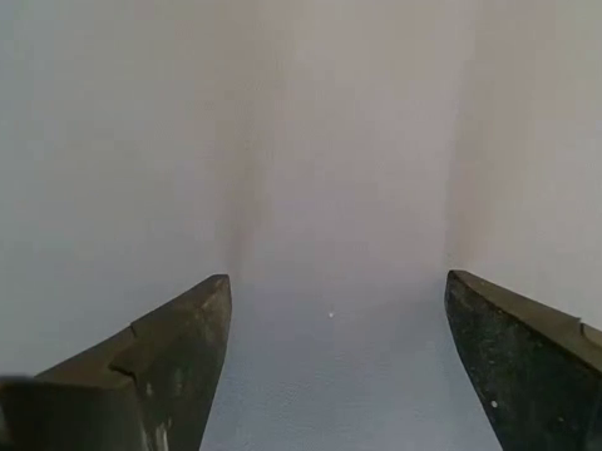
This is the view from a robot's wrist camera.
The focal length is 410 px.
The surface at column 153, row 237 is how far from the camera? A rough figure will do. The depth is 12 cm.
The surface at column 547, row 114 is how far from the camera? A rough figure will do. The depth is 13 cm.
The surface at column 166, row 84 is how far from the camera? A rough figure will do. The depth is 13 cm.
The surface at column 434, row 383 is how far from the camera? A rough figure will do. The depth is 11 cm.
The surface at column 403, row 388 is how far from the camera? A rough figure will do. The depth is 11 cm.
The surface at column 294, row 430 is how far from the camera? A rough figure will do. The depth is 11 cm.
